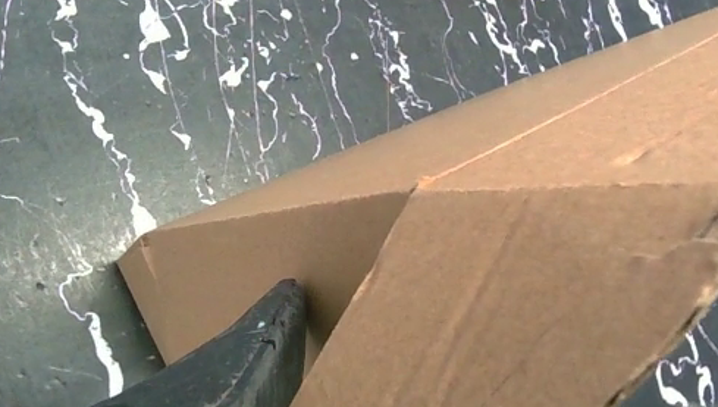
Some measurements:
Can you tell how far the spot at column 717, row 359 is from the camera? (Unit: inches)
Around 20.5 inches.
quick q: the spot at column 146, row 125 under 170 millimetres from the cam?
no
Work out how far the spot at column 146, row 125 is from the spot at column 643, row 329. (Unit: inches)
Roughly 12.0 inches.
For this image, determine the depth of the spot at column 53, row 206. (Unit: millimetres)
That's 300 millimetres.
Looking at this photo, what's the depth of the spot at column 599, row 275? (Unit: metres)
Roughly 0.067 metres from the viewpoint.
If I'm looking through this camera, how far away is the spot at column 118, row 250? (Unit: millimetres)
About 310 millimetres.
